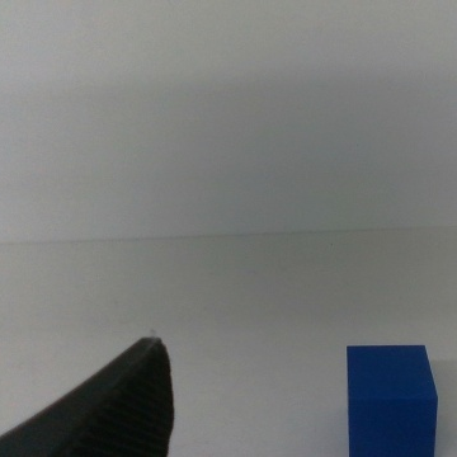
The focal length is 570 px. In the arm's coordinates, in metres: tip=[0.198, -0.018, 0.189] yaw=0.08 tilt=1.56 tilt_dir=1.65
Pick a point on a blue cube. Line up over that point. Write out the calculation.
Blue cube: pixel (392, 399)
Spot straight below the gripper: below the picture
Gap right in the picture ≈ 0.031 m
Gap up in the picture ≈ 0.163 m
Picture right, in the arm's axes = (cos(yaw), sin(yaw)) = (cos(0.08), sin(0.08)) = (0.997, 0.080)
Picture up, in the arm's axes = (-sin(yaw), cos(yaw)) = (-0.080, 0.997)
Move = gap right · picture right + gap up · picture up = 0.031 · (0.997, 0.080) + 0.163 · (-0.080, 0.997) = (0.018, 0.165) m
Goal = tip + move = (0.198, -0.018) + (0.018, 0.165) = (0.216, 0.147) m
Distance to move = √(0.018² + 0.165²) = 0.166 m
Lined up to begin with (within 0.02 m)? 0.166 ≥ 0.02, so no
